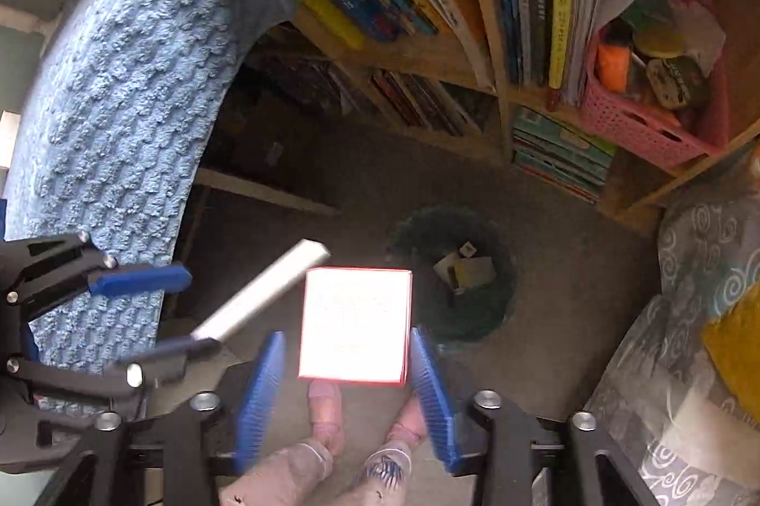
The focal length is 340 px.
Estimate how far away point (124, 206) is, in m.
0.29
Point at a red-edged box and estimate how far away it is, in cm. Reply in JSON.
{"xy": [358, 311], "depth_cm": 9.8}
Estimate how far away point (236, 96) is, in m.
0.66
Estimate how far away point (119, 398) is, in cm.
10.6
